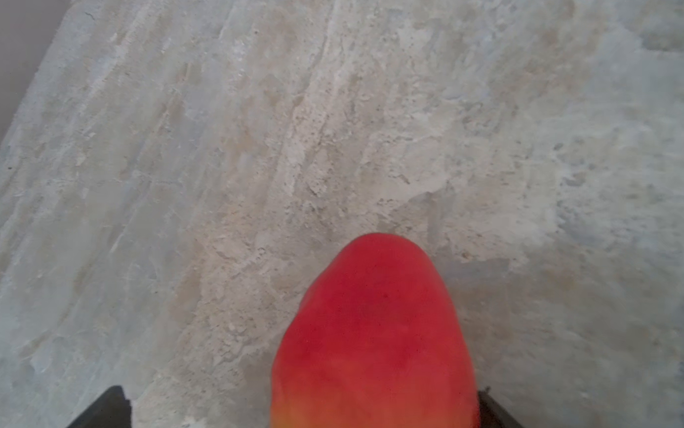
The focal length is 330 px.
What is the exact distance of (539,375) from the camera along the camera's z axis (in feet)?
0.341

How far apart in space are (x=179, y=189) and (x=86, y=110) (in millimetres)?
117

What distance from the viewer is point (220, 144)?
0.169 metres

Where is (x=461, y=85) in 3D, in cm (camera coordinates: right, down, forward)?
(4.6, -4.8, 13.7)

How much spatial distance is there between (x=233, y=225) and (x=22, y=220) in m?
0.175

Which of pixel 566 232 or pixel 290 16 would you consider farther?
pixel 290 16

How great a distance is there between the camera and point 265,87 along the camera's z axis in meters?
0.169

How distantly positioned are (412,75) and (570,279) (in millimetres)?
92

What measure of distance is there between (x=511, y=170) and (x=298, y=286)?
8.9cm

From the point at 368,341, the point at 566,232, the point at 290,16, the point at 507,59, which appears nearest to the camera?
the point at 368,341

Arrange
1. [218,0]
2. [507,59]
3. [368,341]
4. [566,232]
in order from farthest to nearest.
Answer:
[218,0] → [507,59] → [566,232] → [368,341]

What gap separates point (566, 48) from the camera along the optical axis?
0.423 feet

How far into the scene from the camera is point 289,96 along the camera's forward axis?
0.163 meters

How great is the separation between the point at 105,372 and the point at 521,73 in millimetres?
219

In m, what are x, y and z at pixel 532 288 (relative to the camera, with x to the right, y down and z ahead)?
(0.059, 0.022, 0.111)

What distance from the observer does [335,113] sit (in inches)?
5.97

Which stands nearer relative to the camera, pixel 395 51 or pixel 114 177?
pixel 395 51

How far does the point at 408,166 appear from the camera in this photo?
0.134 meters

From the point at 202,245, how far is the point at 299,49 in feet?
0.342

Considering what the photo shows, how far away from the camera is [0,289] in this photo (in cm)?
19.5

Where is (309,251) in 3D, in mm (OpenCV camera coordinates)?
(-14, 15, 137)

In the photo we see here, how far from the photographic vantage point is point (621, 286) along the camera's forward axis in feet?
0.345
